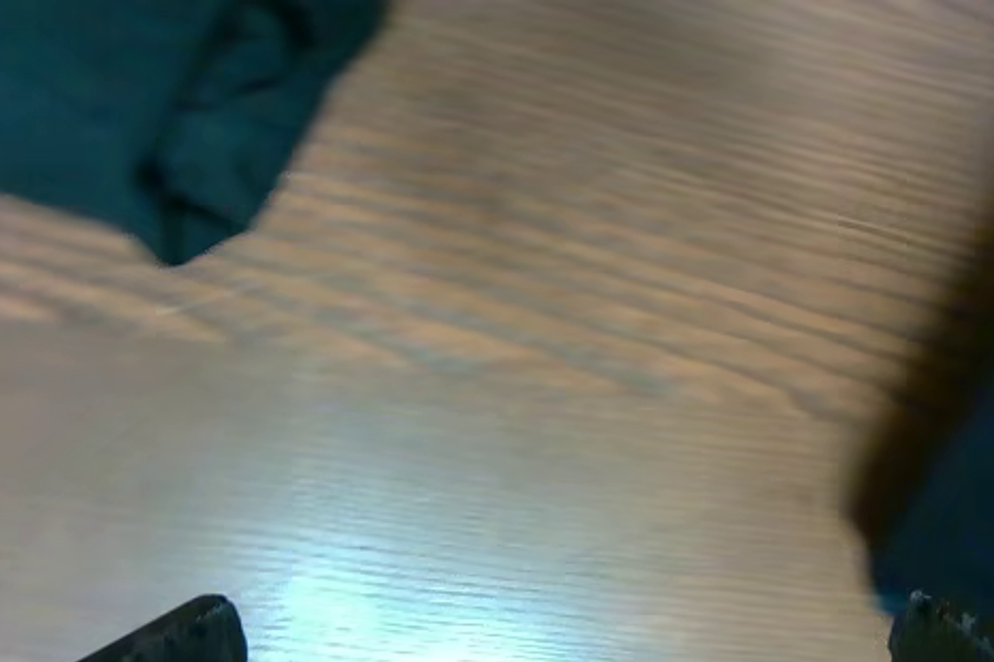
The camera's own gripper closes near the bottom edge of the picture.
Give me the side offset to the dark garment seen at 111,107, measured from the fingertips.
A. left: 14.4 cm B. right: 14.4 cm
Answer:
A
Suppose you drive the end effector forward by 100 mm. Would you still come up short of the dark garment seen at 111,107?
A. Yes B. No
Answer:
A
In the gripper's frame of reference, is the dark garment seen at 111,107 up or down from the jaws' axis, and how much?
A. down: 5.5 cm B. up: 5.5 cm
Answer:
B
